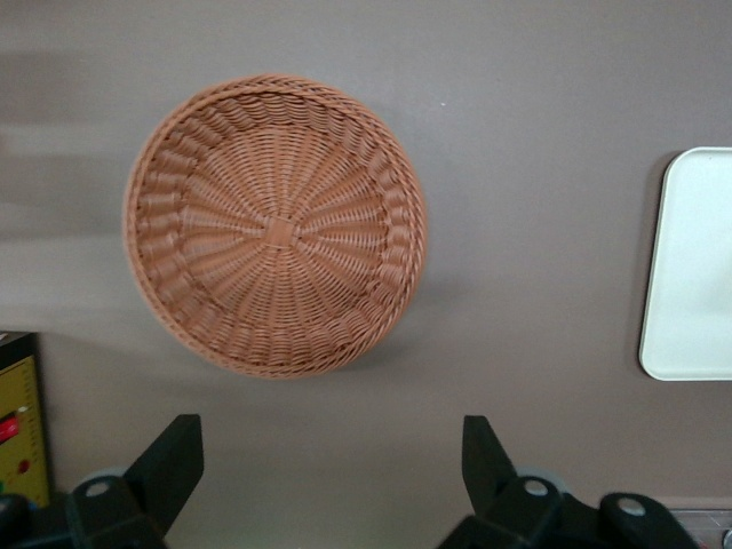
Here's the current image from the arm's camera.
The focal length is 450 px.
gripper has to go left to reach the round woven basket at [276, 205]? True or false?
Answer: true
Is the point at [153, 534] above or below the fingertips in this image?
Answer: below
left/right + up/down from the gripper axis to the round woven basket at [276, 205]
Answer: 84 millimeters to the left / 79 millimeters up
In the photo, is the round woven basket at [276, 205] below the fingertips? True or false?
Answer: false
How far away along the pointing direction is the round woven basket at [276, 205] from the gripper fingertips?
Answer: 322 millimeters
